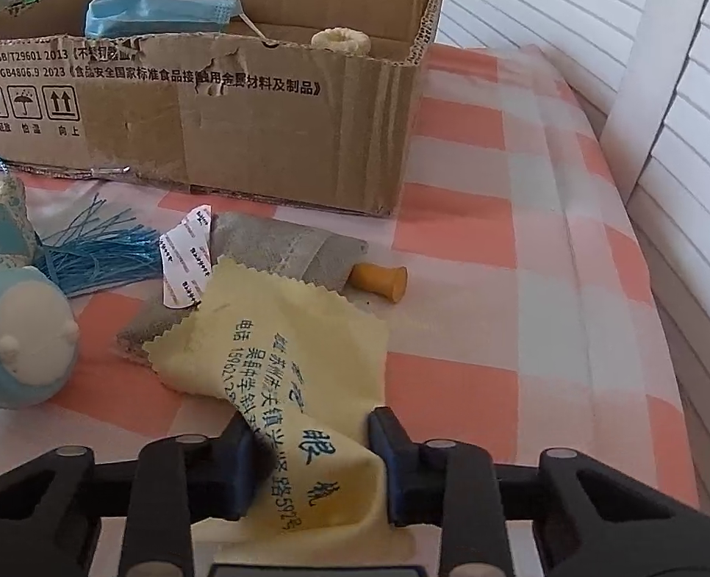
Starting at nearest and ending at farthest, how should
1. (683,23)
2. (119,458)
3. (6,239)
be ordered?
1. (119,458)
2. (6,239)
3. (683,23)

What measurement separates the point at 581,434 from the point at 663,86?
25.7cm

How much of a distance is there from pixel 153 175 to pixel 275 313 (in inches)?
5.60

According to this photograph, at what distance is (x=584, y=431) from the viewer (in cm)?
17.7

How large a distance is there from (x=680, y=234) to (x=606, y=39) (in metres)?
0.194

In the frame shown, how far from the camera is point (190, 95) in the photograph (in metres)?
0.219

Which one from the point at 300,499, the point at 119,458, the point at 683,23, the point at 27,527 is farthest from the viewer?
the point at 683,23

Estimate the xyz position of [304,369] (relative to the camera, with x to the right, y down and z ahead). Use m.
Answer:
(-0.013, 0.021, 0.138)

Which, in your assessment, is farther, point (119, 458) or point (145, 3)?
point (145, 3)

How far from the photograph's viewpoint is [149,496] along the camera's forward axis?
0.072 m

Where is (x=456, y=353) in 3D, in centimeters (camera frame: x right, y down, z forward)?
(3.7, 2.4, 19.9)

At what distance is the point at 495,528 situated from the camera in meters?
0.068

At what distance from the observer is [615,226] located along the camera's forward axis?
0.274 m

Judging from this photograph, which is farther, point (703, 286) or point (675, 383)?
point (703, 286)

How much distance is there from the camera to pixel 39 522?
0.196 feet

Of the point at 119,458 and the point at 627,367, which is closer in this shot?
the point at 119,458

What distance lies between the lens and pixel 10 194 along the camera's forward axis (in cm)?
20.1

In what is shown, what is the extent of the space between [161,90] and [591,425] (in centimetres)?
22.0

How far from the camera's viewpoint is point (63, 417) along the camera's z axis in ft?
0.533

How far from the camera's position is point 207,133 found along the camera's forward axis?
0.759 feet

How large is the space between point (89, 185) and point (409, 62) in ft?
0.563

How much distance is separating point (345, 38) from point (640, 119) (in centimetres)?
22.1

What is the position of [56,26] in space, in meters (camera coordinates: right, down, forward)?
(-0.204, -0.183, 0.309)
